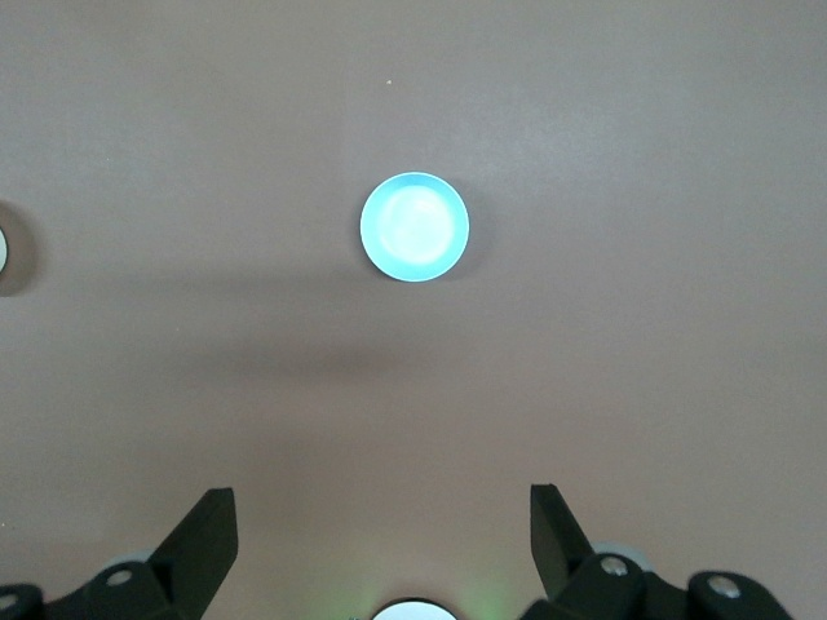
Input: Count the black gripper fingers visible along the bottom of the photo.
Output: Two gripper fingers
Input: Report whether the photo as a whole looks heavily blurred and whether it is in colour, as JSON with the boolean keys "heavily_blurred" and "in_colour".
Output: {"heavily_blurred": false, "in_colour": true}
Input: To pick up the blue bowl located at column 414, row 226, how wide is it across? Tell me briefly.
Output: The true width of the blue bowl located at column 414, row 226 is 0.123 m.
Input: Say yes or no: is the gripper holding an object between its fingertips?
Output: No, nothing is held
